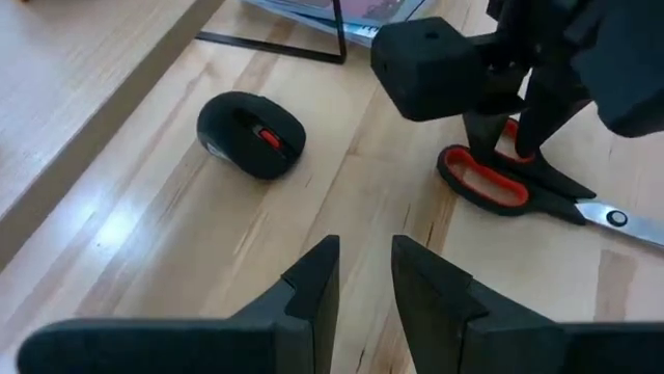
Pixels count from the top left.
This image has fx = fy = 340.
* **the black computer mouse long side:** 9 centimetres
* **width of the black computer mouse in scene:** 6 centimetres
